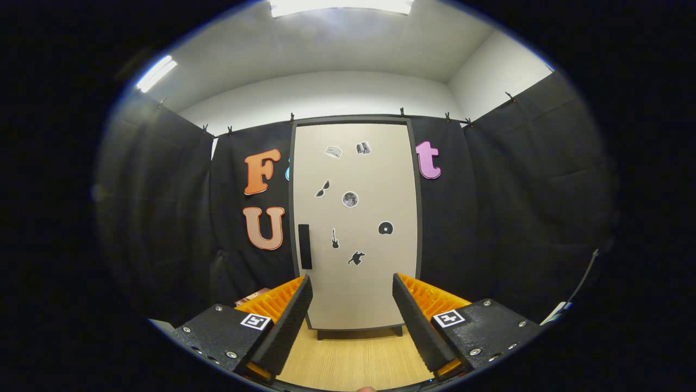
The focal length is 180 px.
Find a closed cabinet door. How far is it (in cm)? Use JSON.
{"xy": [356, 228], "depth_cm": 47.9}
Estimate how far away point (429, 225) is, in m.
0.970
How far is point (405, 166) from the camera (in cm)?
48.8
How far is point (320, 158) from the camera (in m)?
0.487
